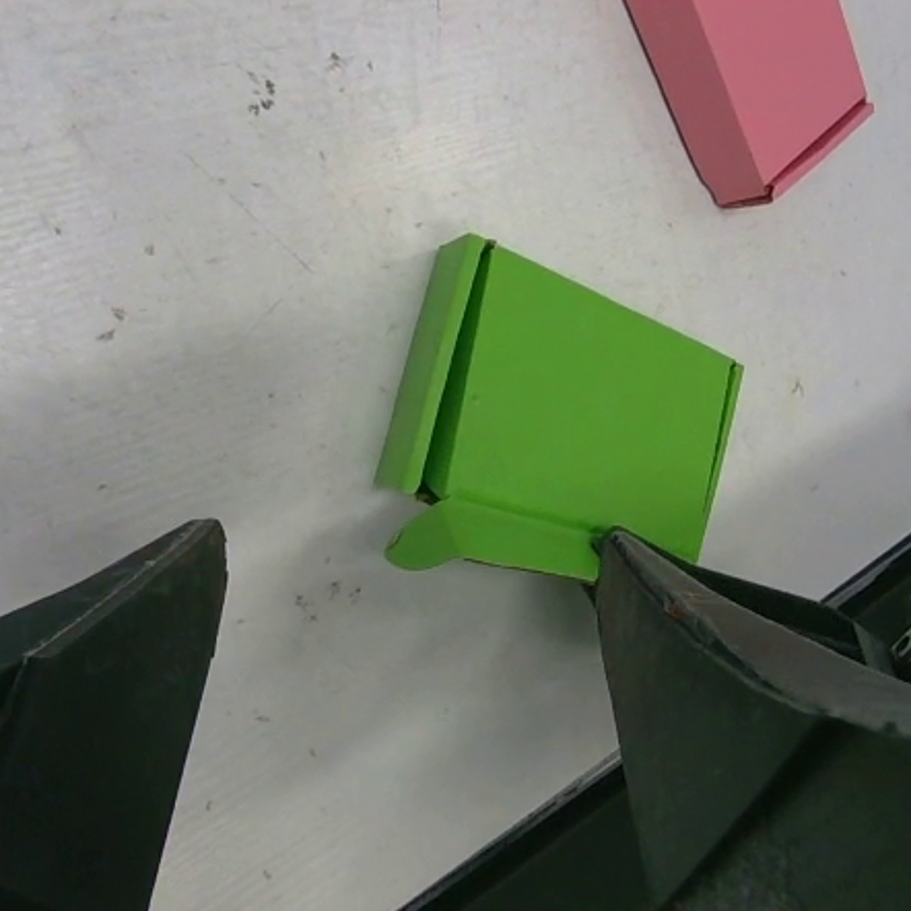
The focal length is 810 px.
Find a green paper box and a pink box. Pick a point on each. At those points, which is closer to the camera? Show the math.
Green paper box: pixel (559, 421), depth ≈ 24.9 cm
Pink box: pixel (743, 31), depth ≈ 29.3 cm
Comparison: 24.9 < 29.3
Closer to the camera: green paper box
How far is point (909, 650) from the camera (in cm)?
42.4
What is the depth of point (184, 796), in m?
0.235
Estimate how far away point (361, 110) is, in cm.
24.7
